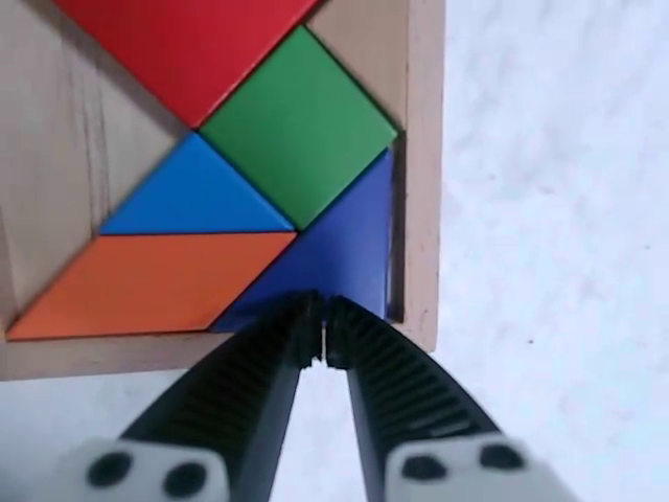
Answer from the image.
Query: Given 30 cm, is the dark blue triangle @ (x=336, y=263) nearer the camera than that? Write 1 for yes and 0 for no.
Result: 1
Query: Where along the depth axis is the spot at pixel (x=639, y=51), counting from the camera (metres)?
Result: 0.132 m
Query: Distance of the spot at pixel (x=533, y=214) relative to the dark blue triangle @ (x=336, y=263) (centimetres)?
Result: 5.9 cm
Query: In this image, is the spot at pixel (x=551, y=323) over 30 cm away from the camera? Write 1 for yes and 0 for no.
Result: 0
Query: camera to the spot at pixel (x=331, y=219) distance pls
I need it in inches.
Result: 4.7 in
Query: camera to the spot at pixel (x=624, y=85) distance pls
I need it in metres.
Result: 0.132 m
